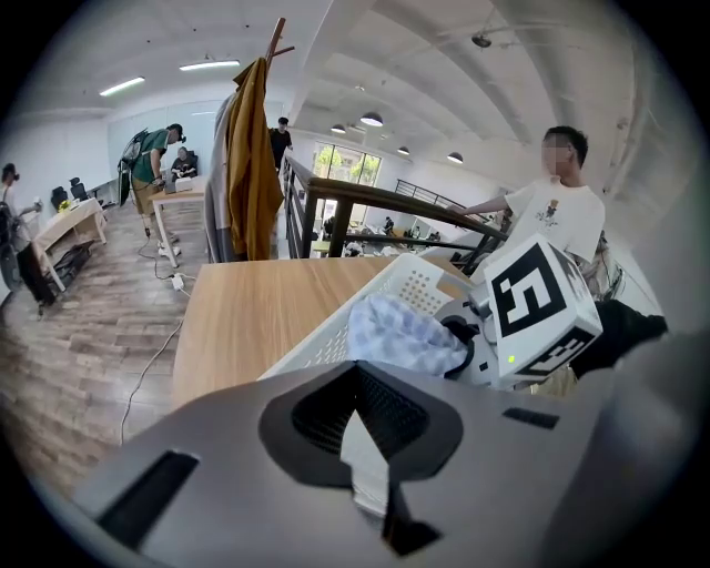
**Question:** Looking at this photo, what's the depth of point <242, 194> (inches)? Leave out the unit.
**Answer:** 19.8

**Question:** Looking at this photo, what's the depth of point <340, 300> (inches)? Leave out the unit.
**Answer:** 18.1

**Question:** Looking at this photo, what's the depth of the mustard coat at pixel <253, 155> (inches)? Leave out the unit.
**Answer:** 17.0

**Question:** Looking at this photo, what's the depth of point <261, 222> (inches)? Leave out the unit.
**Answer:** 23.3

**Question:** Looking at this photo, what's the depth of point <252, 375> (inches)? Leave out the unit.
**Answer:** 9.5

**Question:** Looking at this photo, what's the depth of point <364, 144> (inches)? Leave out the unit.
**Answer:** 202.4

